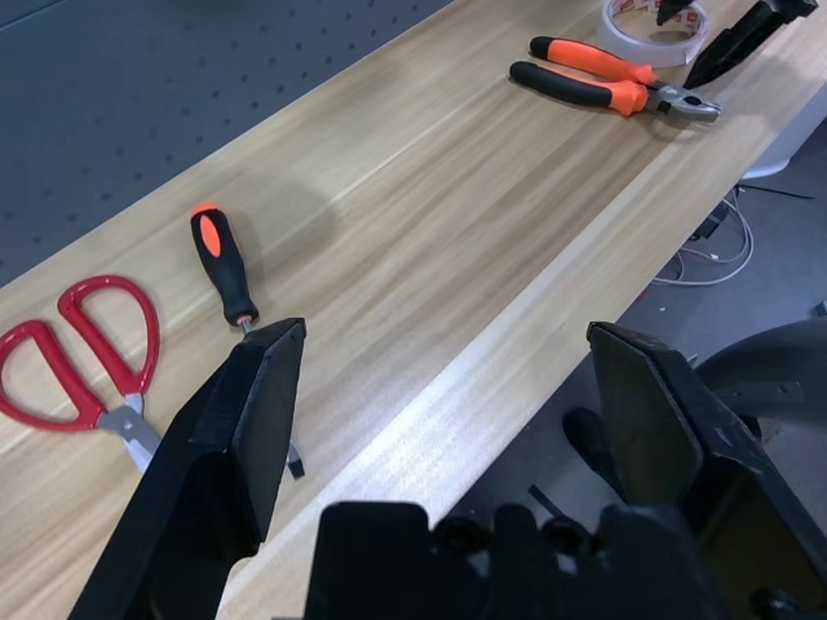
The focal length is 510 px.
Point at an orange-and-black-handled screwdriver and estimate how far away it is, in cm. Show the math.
Location: (220, 255)
Edges: (207, 274), (242, 261)
Span in the image = √((242 - 207)² + (274 - 261)²) = 37 px
Actual span ≈ 2.2 cm
Depth = focal length × actual span / span in the image = 510 × 2.2 / 37 = 30.3 cm
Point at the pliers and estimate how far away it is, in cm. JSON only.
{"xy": [633, 89], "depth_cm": 37.7}
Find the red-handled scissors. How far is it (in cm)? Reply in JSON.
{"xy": [122, 420], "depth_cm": 27.3}
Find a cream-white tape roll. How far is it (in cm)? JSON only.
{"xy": [650, 52], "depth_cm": 40.6}
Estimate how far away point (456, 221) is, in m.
0.34
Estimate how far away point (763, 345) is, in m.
0.44
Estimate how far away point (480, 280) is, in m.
0.32
